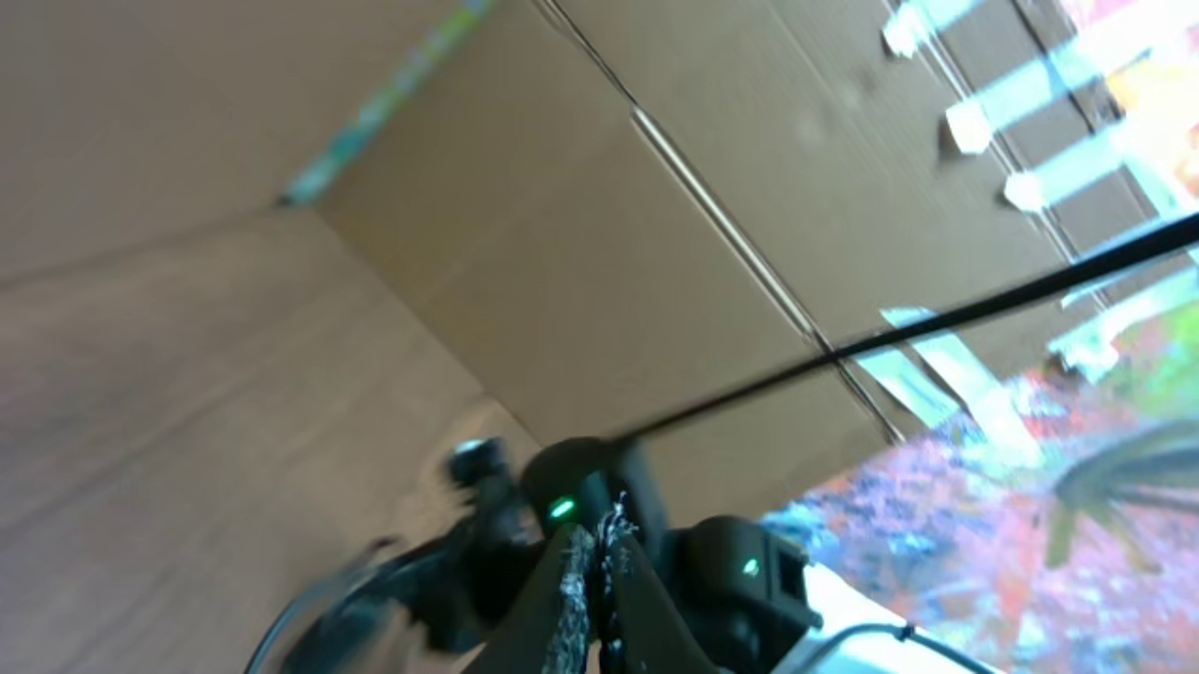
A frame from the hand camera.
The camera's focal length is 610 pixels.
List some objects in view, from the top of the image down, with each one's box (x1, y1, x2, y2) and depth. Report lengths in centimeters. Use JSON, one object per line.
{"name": "light blue tape strip", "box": [946, 0, 1199, 135], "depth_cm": 67.8}
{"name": "light blue tape strip", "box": [283, 0, 495, 204], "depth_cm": 85.4}
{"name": "light blue tape strip", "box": [1004, 95, 1199, 212], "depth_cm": 72.4}
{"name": "light blue tape strip", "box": [1047, 268, 1199, 382], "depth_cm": 81.4}
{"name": "colorful painting", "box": [764, 303, 1199, 672], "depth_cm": 93.5}
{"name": "light blue tape strip", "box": [882, 307, 1044, 466], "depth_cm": 86.2}
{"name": "light blue tape strip", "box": [854, 348, 959, 429], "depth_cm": 85.9}

